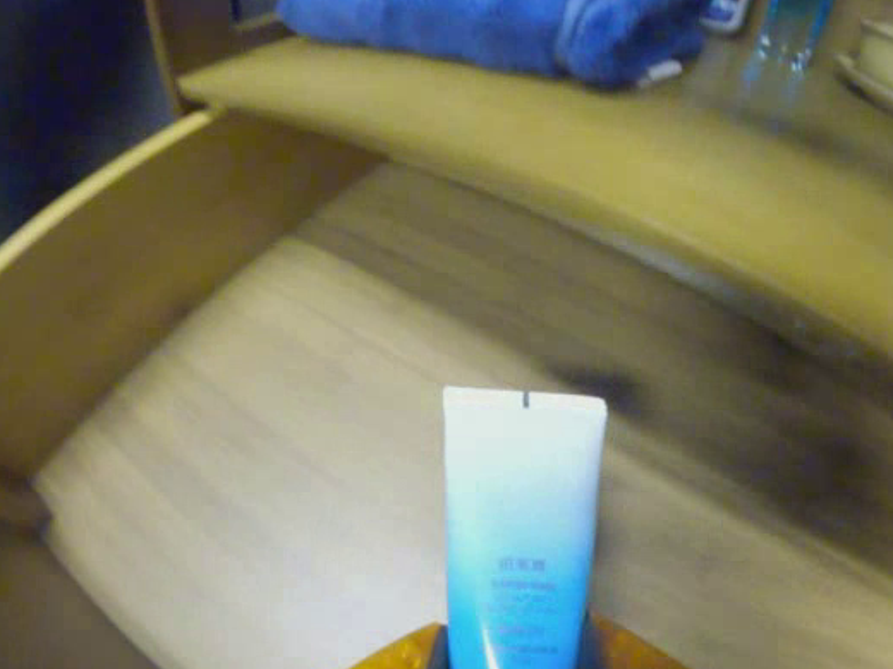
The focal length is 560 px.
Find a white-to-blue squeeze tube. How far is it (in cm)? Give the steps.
Pixel: (517, 551)
Edge pixels: (446, 587), (589, 596)
Span in the image = sqrt((589 - 446)^2 + (596 - 587)^2) = 143 px
Real span: about 3.3 cm
Distance = focal length * real span / span in the image = 560 * 3.3 / 143 = 12.9 cm
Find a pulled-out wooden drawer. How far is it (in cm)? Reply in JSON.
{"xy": [93, 294], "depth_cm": 18.6}
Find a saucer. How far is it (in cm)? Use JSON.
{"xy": [873, 86], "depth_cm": 20.4}
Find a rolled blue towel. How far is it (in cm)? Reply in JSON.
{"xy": [485, 2], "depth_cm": 13.2}
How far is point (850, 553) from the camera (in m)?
0.201
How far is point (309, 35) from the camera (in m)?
0.176
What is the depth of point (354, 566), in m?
0.196
